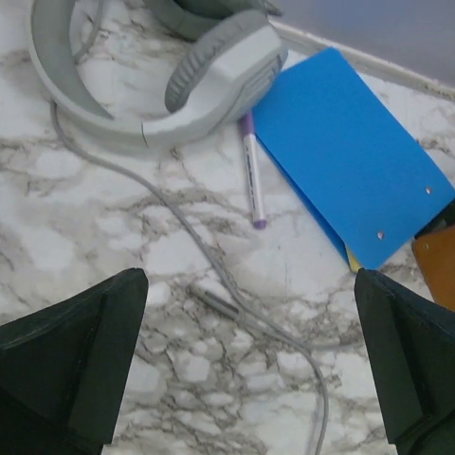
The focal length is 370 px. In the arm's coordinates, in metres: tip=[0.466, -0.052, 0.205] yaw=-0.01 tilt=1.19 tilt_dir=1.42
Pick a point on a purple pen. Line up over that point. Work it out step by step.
Purple pen: at (246, 123)
Going straight down, the gripper lands at: (187, 313)
Offset right in the picture: about 0.044 m
Offset up in the picture: about 0.183 m
Picture right, in the arm's axes = (cos(yaw), sin(yaw)) = (cos(-0.01), sin(-0.01)) = (1.000, -0.010)
Picture up, in the arm's axes = (-sin(yaw), cos(yaw)) = (0.010, 1.000)
Move = offset right * picture right + offset up * picture up = 0.044 * (1.000, -0.010) + 0.183 * (0.010, 1.000) = (0.046, 0.183) m
New position = tip + move = (0.466, -0.052) + (0.046, 0.183) = (0.512, 0.131) m
Distance to move = sqrt(0.046^2 + 0.183^2) = 0.189 m
Lined up to begin with (within 0.02 m)? 0.189 >= 0.02, so no
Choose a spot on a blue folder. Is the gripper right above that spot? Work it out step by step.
Blue folder: at (371, 185)
Going straight down, the gripper lands at: (187, 313)
Offset right in the picture: about 0.180 m
Offset up in the picture: about 0.136 m
Picture right, in the arm's axes = (cos(yaw), sin(yaw)) = (cos(-0.01), sin(-0.01)) = (1.000, -0.010)
Picture up, in the arm's axes = (-sin(yaw), cos(yaw)) = (0.010, 1.000)
Move = offset right * picture right + offset up * picture up = 0.180 * (1.000, -0.010) + 0.136 * (0.010, 1.000) = (0.181, 0.134) m
New position = tip + move = (0.466, -0.052) + (0.181, 0.134) = (0.647, 0.082) m
Distance to move = sqrt(0.181^2 + 0.134^2) = 0.225 m
Lined up (within 0.02 m)? 0.225 >= 0.02, so no
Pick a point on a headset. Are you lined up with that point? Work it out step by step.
Headset: at (229, 68)
Going straight down, the gripper lands at: (187, 313)
Offset right in the picture: about 0.007 m
Offset up in the picture: about 0.172 m
Picture right, in the arm's axes = (cos(yaw), sin(yaw)) = (cos(-0.01), sin(-0.01)) = (1.000, -0.010)
Picture up, in the arm's axes = (-sin(yaw), cos(yaw)) = (0.010, 1.000)
Move = offset right * picture right + offset up * picture up = 0.007 * (1.000, -0.010) + 0.172 * (0.010, 1.000) = (0.009, 0.172) m
New position = tip + move = (0.466, -0.052) + (0.009, 0.172) = (0.475, 0.120) m
Distance to move = sqrt(0.009^2 + 0.172^2) = 0.172 m
Lined up (within 0.02 m)? 0.172 >= 0.02, so no
